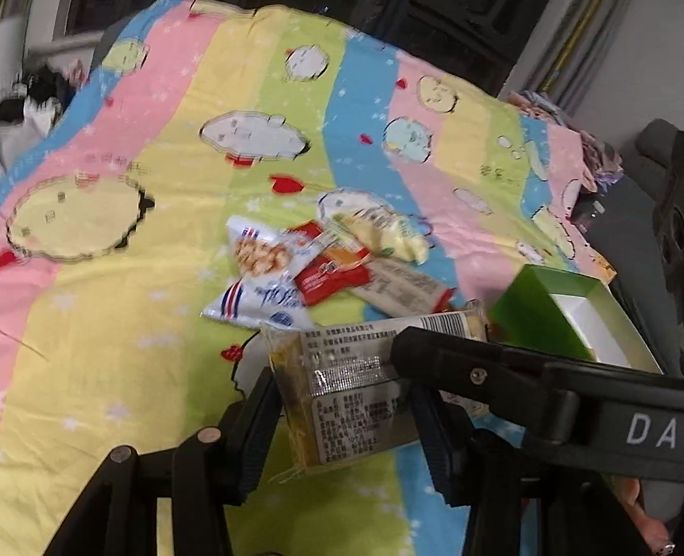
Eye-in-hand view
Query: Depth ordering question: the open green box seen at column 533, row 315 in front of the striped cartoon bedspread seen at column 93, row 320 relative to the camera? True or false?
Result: false
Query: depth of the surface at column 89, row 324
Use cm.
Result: 14.6
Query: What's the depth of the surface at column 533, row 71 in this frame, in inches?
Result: 39.7
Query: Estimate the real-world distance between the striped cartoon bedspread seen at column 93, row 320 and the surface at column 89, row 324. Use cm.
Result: 0.4
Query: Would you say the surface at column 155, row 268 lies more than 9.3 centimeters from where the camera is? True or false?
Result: true
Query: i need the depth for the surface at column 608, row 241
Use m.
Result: 0.627
